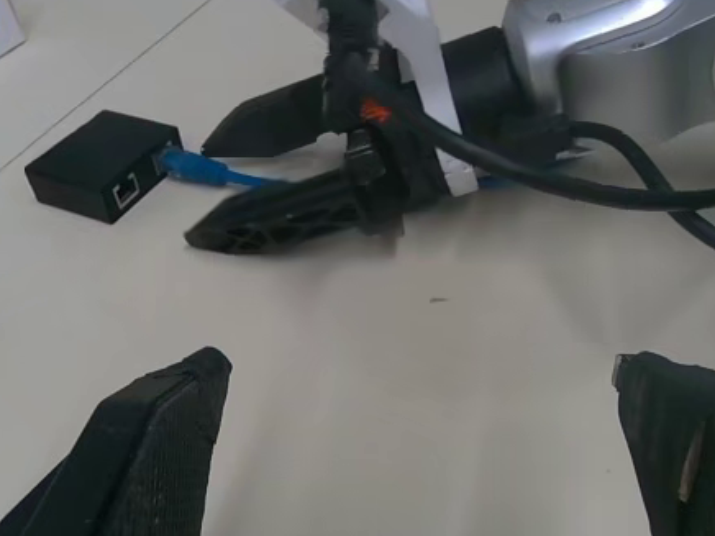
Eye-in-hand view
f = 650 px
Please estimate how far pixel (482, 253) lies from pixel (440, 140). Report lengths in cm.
Roughly 7.4 centimetres in a straight line.

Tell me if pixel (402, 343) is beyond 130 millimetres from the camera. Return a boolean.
True

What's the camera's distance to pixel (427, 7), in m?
0.214 metres or so.

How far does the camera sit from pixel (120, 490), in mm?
Approximately 64 millimetres.

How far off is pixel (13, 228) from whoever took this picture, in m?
Estimated at 0.282 metres.

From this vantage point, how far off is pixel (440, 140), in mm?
186 millimetres.

